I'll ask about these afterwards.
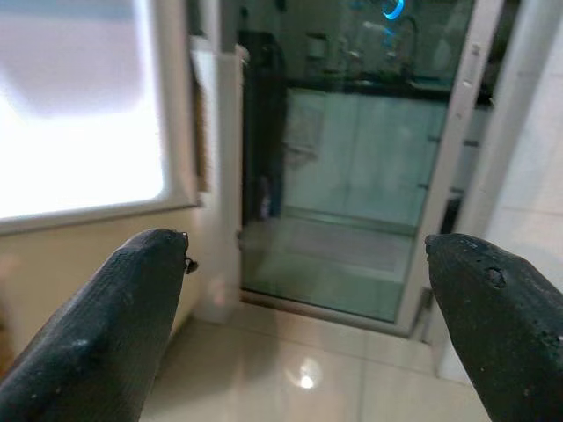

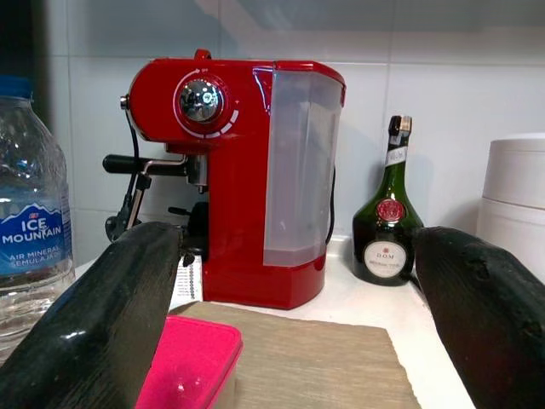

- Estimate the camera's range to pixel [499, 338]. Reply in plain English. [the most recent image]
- About 64 millimetres from the camera.
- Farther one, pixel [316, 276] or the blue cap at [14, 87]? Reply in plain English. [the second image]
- Pixel [316, 276] is the farther one.
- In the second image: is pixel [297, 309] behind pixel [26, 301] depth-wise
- Yes.
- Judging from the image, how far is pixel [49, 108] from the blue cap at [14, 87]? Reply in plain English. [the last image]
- Just about 503 millimetres.
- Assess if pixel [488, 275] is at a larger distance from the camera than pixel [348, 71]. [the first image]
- No.
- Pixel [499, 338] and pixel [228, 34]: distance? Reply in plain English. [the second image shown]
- Looks like 593 millimetres.
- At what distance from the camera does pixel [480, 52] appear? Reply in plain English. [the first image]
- It's about 759 millimetres away.
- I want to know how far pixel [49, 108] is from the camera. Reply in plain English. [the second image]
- Looks like 615 millimetres.
